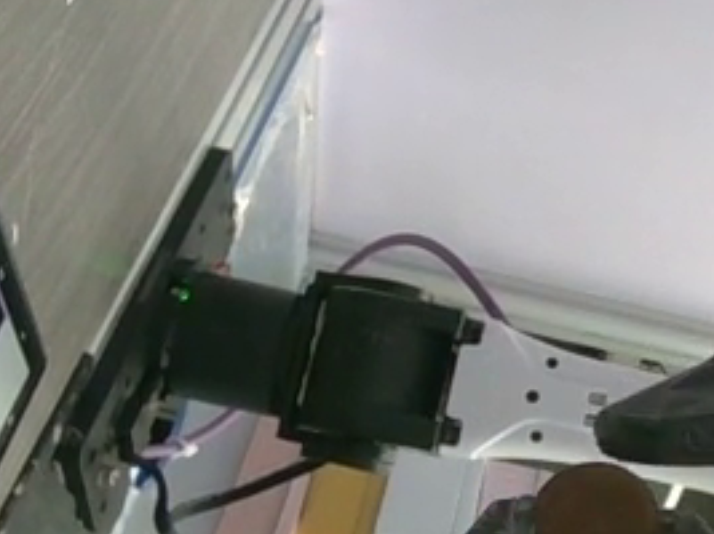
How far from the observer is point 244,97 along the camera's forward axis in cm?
67.6

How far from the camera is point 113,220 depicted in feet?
1.683

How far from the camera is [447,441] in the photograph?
52.5cm

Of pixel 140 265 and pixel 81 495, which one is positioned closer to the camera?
pixel 81 495

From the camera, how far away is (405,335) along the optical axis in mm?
538

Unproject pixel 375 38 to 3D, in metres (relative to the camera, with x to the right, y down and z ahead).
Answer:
(0.017, -0.156, 0.827)

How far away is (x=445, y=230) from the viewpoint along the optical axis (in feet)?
3.086

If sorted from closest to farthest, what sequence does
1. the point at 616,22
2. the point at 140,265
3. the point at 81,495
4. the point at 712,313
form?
1. the point at 81,495
2. the point at 140,265
3. the point at 616,22
4. the point at 712,313

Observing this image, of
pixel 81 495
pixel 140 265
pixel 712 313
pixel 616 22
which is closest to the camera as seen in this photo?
pixel 81 495

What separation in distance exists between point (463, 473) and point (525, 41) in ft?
1.017

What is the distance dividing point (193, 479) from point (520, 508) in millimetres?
613

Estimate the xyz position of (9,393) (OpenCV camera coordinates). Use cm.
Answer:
(-10.7, 4.2, 39.6)

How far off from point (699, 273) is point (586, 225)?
0.334ft

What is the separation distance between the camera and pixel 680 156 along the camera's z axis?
827mm

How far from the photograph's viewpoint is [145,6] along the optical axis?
1.620 ft

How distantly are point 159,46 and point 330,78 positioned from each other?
1.141 feet

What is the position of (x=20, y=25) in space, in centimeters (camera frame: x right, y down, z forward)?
(-9.9, -7.3, 39.0)

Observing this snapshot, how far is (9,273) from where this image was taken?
0.380 meters

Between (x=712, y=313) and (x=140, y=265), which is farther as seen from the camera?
(x=712, y=313)

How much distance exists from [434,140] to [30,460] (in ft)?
1.548

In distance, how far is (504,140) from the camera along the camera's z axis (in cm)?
86.1

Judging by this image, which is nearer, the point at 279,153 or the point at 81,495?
the point at 81,495

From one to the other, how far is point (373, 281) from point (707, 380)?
0.408 m
